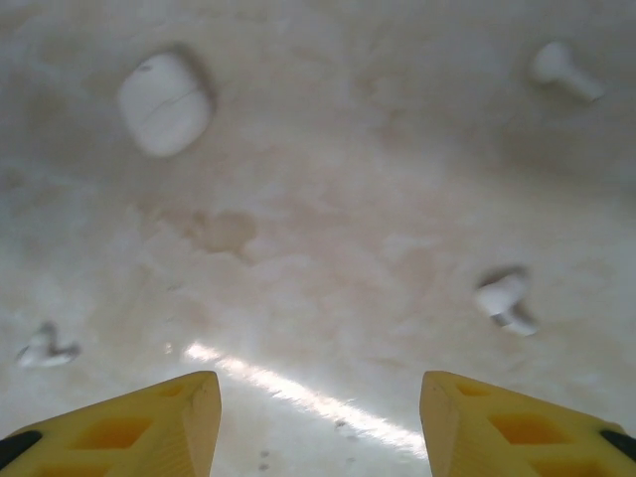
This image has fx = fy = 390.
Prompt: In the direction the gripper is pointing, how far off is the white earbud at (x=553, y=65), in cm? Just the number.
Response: 12.2

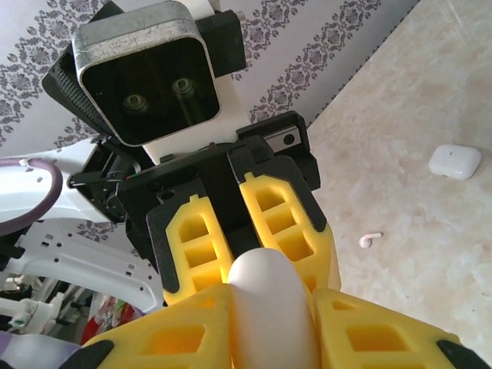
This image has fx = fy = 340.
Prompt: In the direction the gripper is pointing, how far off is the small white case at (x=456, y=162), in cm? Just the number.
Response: 31.8

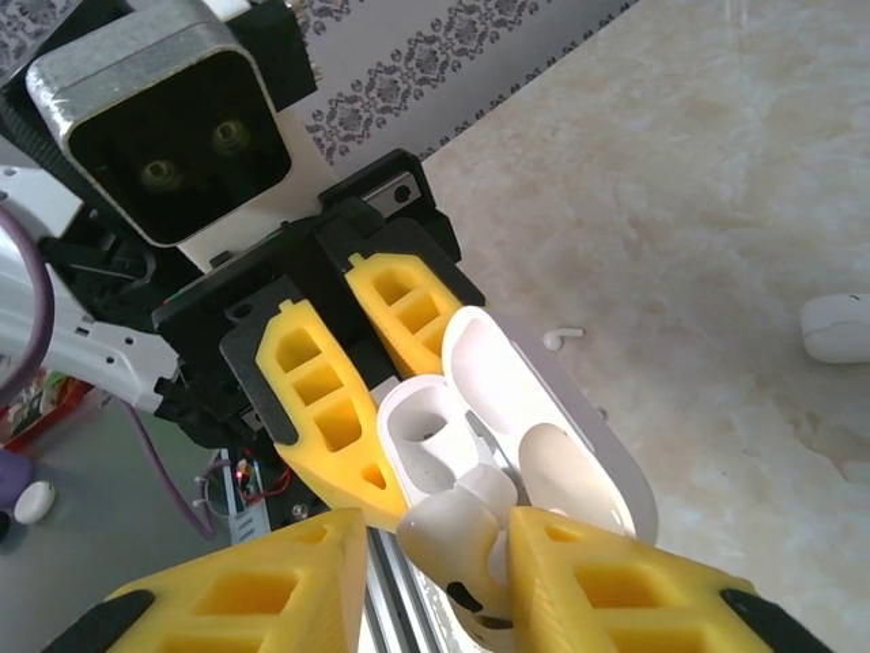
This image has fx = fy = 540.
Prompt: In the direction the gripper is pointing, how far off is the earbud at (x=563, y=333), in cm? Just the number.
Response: 32.7

